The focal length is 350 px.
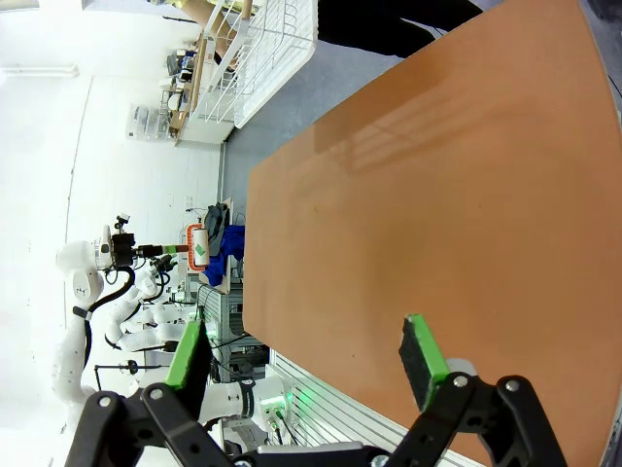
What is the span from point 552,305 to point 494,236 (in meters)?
0.116

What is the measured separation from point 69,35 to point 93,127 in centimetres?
113.6

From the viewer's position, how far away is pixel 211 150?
402.6 cm

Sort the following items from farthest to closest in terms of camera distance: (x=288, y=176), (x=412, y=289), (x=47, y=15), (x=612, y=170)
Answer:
(x=47, y=15) → (x=288, y=176) → (x=412, y=289) → (x=612, y=170)

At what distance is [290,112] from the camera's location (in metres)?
2.893

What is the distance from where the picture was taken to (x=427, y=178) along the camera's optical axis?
51.5 centimetres

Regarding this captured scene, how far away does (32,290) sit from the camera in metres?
2.886

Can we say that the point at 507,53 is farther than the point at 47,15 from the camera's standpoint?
No

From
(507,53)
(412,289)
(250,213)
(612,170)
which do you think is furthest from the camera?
(250,213)

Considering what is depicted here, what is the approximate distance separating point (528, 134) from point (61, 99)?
14.575 ft

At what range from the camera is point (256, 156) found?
3.639 metres

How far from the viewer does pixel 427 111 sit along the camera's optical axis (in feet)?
1.689

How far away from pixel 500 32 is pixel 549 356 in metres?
0.412

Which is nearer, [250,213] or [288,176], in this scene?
[288,176]

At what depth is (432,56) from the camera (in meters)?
0.495

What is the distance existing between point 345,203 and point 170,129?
12.045 ft

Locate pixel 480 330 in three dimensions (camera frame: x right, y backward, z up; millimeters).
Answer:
(215, -404, -114)

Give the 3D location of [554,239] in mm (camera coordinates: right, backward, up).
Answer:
(262, -317, 1)

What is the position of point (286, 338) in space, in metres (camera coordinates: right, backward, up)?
(-0.075, -1.012, -0.288)

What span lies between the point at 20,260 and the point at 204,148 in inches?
99.37

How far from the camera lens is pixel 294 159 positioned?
1.023 metres

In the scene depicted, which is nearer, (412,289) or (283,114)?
(412,289)

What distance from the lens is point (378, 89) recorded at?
2.088 ft
